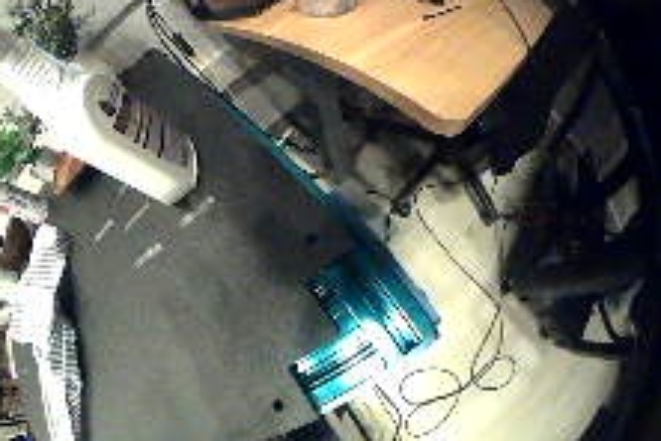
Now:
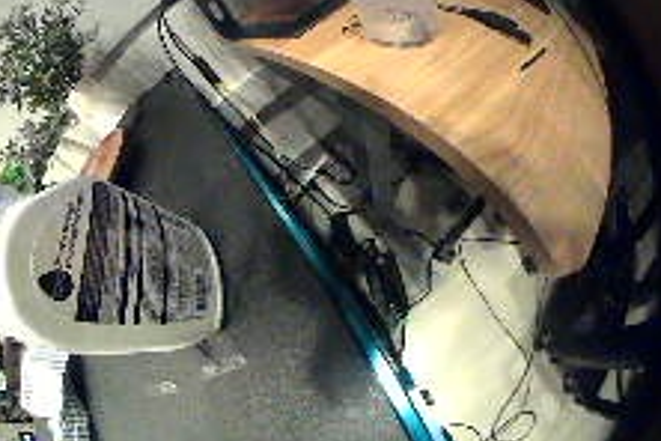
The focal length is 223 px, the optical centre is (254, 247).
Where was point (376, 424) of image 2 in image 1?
[306, 213]
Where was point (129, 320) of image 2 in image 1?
[140, 144]
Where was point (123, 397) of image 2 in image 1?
[112, 286]
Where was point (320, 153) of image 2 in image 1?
[285, 126]
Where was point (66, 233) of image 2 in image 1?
[113, 93]
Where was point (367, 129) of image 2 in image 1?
[316, 91]
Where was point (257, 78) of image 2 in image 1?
[227, 57]
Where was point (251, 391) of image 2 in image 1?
[217, 219]
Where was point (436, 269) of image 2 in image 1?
[394, 222]
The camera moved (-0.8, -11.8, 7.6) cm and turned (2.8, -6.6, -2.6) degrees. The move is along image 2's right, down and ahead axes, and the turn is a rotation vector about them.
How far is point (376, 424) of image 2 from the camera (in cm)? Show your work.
Same point in image 1: (306, 213)
Lens distortion: too large to triangulate
Depth by eye ≈ 9.6 cm
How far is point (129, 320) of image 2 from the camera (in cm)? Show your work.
Same point in image 1: (140, 144)
Lens distortion: too large to triangulate
Depth by eye ≈ 10.1 cm
